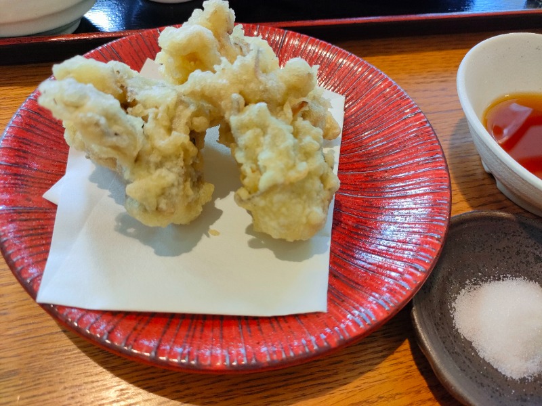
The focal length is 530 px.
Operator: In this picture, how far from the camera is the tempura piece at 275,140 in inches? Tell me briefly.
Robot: Roughly 8.8 inches from the viewpoint.
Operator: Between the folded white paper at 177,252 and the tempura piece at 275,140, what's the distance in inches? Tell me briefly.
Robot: Approximately 2.7 inches.
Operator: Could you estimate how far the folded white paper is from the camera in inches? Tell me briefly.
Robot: Approximately 9.5 inches.
